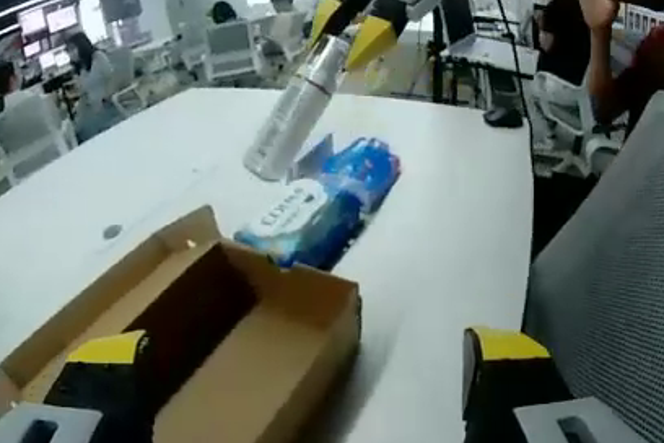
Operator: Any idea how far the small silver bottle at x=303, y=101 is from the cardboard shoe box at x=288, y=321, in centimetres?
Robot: approx. 22.9 centimetres
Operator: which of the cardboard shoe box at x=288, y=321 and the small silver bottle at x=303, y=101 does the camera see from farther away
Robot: the cardboard shoe box
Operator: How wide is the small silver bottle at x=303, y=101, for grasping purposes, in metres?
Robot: approx. 0.034 metres
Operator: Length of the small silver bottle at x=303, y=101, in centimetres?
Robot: approx. 12.2 centimetres
